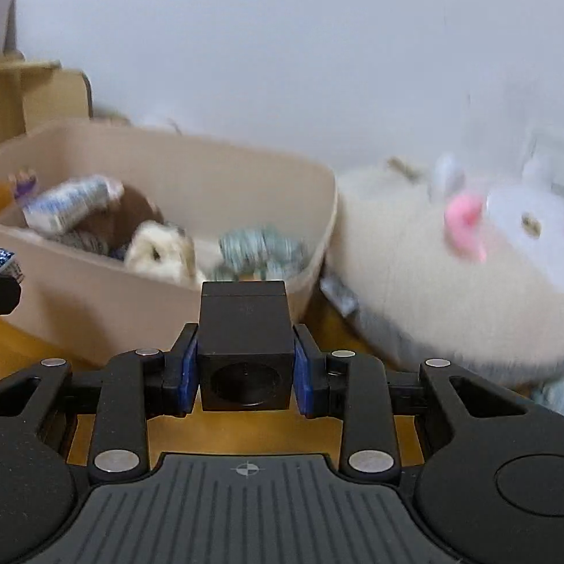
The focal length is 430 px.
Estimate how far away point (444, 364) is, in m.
0.09
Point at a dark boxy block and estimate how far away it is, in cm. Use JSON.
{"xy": [243, 330], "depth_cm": 12.5}
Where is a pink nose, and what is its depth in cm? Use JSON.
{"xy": [464, 210], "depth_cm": 24.8}
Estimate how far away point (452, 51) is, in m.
0.42
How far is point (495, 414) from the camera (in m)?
0.07
